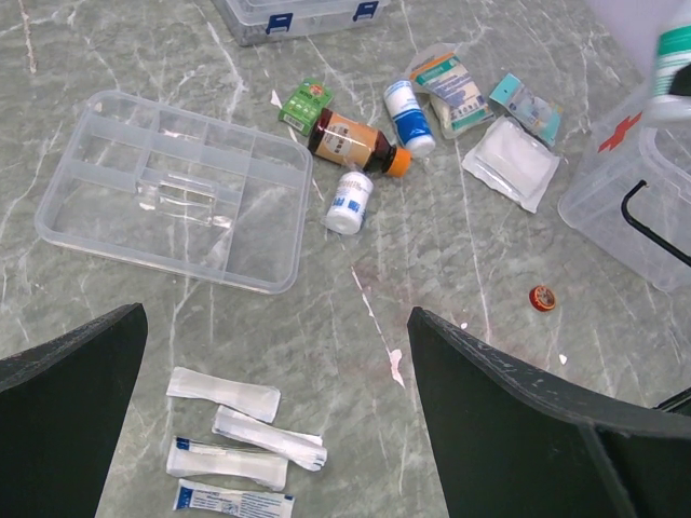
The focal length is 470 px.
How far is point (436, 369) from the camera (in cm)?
12.0
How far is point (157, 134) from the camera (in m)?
0.435
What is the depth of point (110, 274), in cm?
36.9
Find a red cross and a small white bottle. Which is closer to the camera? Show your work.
Red cross: at (627, 123), depth ≈ 48.4 cm
Small white bottle: at (344, 216), depth ≈ 41.5 cm
Comparison: 41.5 < 48.4
Answer: small white bottle
